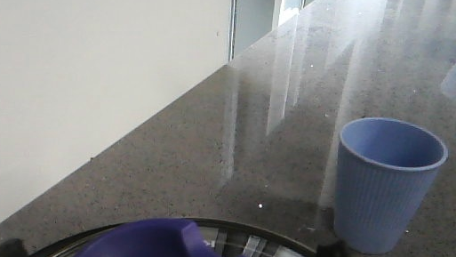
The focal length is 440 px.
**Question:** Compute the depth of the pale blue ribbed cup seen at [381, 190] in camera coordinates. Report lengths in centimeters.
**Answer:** 35.6 centimetres

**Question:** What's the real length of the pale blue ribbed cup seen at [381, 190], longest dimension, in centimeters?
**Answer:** 11.9 centimetres

